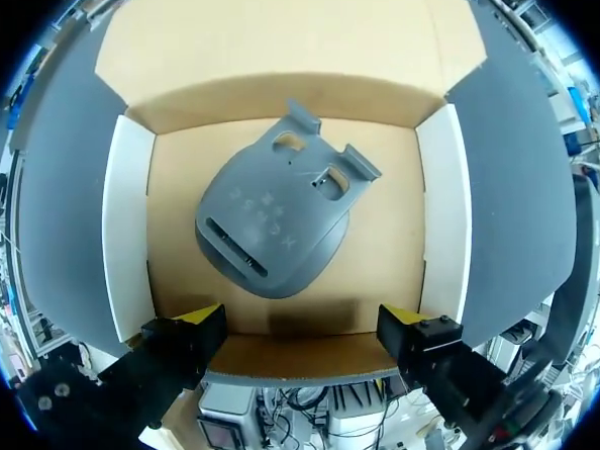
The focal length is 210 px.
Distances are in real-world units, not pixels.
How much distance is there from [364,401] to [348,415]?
0.326 ft

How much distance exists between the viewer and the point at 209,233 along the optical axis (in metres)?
0.104

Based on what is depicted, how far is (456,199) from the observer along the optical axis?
0.305ft

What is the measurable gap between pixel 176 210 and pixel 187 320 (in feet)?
0.247

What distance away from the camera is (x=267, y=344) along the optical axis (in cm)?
11.8

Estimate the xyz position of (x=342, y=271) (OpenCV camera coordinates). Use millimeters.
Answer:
(26, 28, 125)

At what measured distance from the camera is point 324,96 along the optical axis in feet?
0.344

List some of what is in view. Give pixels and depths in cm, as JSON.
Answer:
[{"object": "grey phone stand", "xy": [273, 229], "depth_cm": 10.4}, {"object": "open box", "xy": [131, 239], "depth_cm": 10.8}]

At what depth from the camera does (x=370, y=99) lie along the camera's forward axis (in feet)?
0.341

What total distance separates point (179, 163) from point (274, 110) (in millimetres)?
72

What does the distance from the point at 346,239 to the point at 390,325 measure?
0.056 m

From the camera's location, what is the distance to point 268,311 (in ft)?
0.408

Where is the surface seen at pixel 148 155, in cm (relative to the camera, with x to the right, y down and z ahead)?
(-11.0, -5.3, 12.1)

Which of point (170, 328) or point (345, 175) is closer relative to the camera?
point (170, 328)

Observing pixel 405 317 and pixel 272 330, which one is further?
pixel 272 330

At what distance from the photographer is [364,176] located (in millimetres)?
106

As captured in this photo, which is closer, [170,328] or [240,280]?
[170,328]

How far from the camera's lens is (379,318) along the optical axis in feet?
0.333
